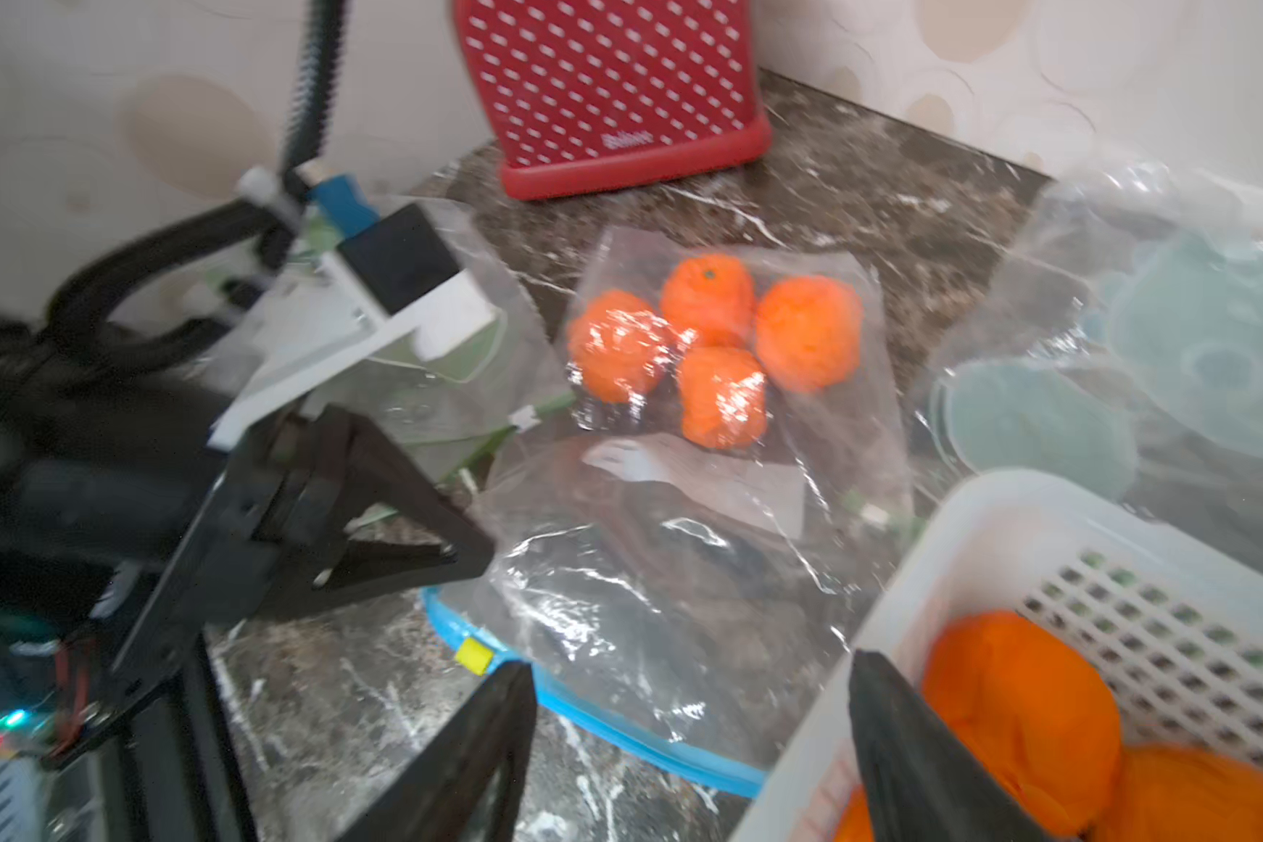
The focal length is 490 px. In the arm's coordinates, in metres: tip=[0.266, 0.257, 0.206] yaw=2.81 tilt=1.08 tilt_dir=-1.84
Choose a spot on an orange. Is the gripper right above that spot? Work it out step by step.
Orange: at (811, 308)
Spot straight below the gripper: (737, 740)
Offset right in the image ≈ 0.061 m
Offset up in the image ≈ 0.213 m
Image right, in the arm's axes = (cos(yaw), sin(yaw)) = (cos(2.81), sin(2.81)) = (-0.946, 0.326)
Image up, in the arm's axes = (-sin(yaw), cos(yaw)) = (-0.326, -0.946)
Move = offset right × image right + offset up × image up = 0.061 × (-0.946, 0.326) + 0.213 × (-0.326, -0.946) = (-0.127, -0.182) m
New position = tip + move = (0.266, 0.257) + (-0.127, -0.182) = (0.139, 0.075) m
Length of the move = √((-0.127)² + (-0.182)²) = 0.222 m
Lined up (within 0.02 m)? 0.222 ≥ 0.02, so no
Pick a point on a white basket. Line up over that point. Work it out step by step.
White basket: at (1232, 668)
Spot straight below the gripper: (737, 740)
Offset right in the image ≈ 0.185 m
Offset up in the image ≈ 0.017 m
Image right, in the arm's axes = (cos(yaw), sin(yaw)) = (cos(2.81), sin(2.81)) = (-0.946, 0.326)
Image up, in the arm's axes = (-sin(yaw), cos(yaw)) = (-0.326, -0.946)
Move = offset right × image right + offset up × image up = 0.185 × (-0.946, 0.326) + 0.017 × (-0.326, -0.946) = (-0.181, 0.044) m
New position = tip + move = (0.266, 0.257) + (-0.181, 0.044) = (0.085, 0.301) m
Length of the move = √((-0.181)² + 0.044²) = 0.186 m
Lined up to begin with (within 0.02 m)? 0.186 ≥ 0.02, so no
